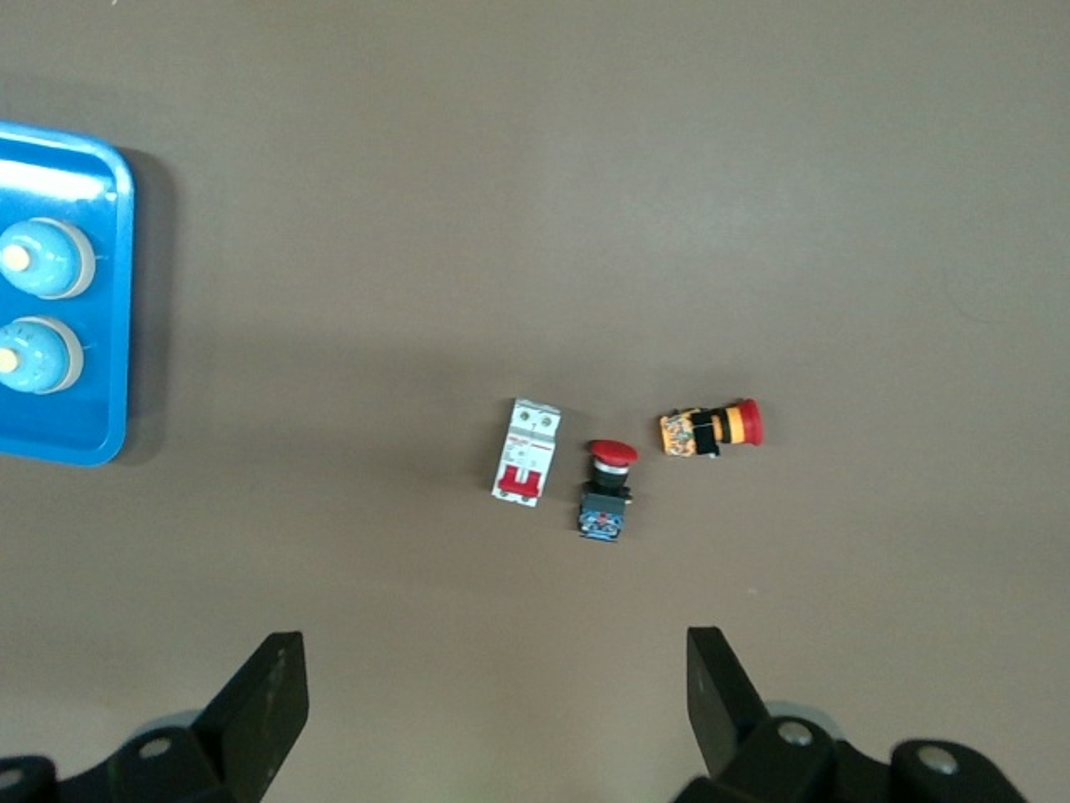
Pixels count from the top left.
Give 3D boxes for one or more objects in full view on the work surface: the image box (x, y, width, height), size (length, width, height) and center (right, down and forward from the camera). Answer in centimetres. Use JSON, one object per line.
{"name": "white circuit breaker", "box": [493, 398, 67, 109], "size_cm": [7.8, 3.7, 6.8], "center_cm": [-0.6, 4.0, 51.2]}

